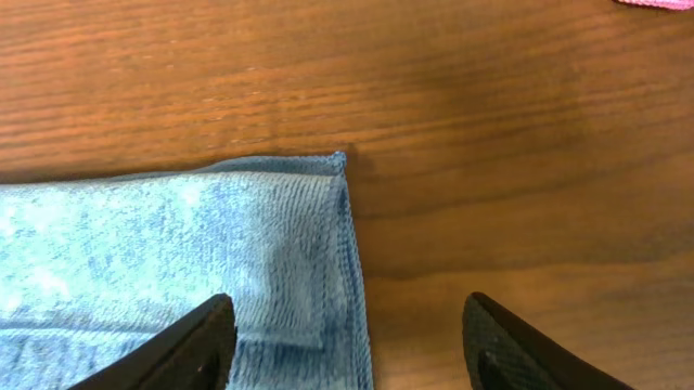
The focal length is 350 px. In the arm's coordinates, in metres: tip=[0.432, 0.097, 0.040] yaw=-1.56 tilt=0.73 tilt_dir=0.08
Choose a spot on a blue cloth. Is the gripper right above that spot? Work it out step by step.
Blue cloth: pixel (124, 245)
Where the gripper would land: (349, 317)
Gap right in the picture ≈ -0.084 m
Gap up in the picture ≈ 0.025 m
Picture right, in the arm's axes = (cos(yaw), sin(yaw)) = (cos(-1.56), sin(-1.56)) = (0.011, -1.000)
Picture up, in the arm's axes = (-sin(yaw), cos(yaw)) = (1.000, 0.011)
Move = gap right × picture right + gap up × picture up = -0.084 × (0.011, -1.000) + 0.025 × (1.000, 0.011) = (0.024, 0.084) m
Target = tip + move = (0.432, 0.097) + (0.024, 0.084) = (0.456, 0.181) m
Length of the move = √(0.024² + 0.084²) = 0.087 m
Lined up (within 0.02 m)? 0.087 ≥ 0.02, so no
